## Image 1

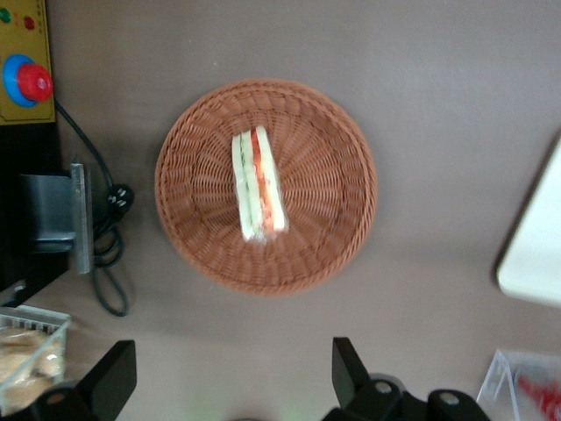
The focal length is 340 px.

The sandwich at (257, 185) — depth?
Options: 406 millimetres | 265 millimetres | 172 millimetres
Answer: 406 millimetres
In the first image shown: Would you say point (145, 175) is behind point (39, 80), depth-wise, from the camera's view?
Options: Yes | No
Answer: Yes
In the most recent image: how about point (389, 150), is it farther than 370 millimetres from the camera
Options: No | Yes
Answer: Yes
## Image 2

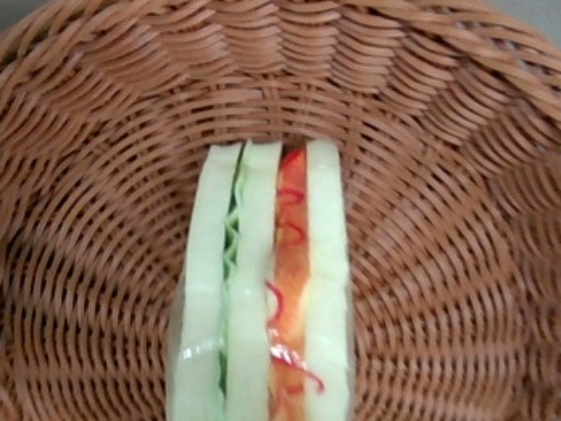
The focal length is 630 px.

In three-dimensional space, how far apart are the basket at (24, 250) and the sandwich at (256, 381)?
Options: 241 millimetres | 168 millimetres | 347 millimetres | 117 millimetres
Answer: 117 millimetres
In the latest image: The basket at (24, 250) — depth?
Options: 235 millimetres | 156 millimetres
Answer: 235 millimetres
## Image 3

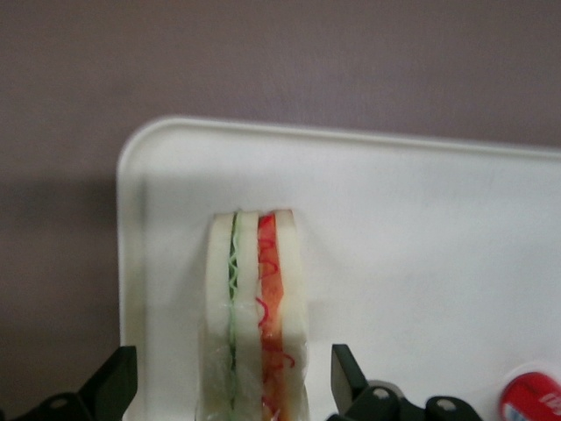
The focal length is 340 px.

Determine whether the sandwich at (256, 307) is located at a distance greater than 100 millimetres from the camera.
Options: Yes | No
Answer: Yes
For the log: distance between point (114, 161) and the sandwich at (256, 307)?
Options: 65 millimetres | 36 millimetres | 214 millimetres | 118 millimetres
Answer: 118 millimetres
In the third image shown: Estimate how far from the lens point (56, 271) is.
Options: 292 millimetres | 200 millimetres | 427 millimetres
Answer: 200 millimetres
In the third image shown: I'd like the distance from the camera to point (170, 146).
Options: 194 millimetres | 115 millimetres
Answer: 194 millimetres
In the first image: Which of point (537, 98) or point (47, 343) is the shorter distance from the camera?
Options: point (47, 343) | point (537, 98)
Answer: point (537, 98)
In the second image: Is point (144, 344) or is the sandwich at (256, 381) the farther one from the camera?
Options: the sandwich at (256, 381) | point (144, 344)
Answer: point (144, 344)
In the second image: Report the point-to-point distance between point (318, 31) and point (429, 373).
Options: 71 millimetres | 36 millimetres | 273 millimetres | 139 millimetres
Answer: 139 millimetres
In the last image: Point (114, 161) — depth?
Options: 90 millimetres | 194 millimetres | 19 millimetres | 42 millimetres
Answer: 194 millimetres
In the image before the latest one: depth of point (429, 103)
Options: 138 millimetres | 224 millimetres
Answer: 224 millimetres
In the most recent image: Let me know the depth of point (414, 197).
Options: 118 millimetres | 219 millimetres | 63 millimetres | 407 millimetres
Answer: 219 millimetres
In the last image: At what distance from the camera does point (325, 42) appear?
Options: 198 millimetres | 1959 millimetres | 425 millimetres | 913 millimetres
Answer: 198 millimetres
